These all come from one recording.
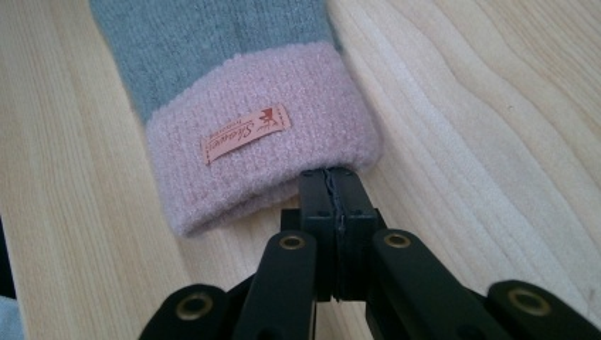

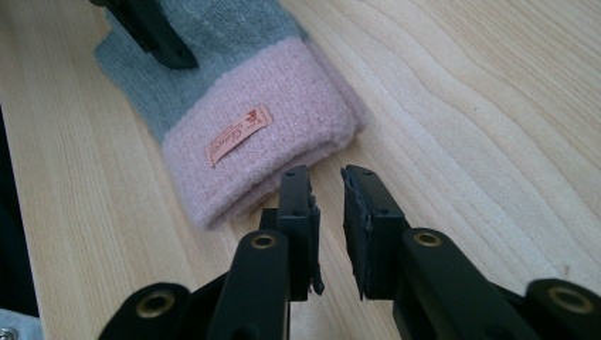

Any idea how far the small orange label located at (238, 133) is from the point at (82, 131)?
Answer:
11.9 cm
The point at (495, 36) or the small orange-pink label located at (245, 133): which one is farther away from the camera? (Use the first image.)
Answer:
The point at (495, 36)
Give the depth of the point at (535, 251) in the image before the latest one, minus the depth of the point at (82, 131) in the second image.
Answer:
-7.1 cm
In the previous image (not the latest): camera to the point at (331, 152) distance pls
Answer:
9.4 cm
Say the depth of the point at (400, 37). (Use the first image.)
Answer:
14.4 cm
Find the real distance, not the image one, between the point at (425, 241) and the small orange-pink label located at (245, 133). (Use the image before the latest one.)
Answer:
8.3 cm
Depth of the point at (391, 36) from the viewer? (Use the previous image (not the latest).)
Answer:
14.5 cm
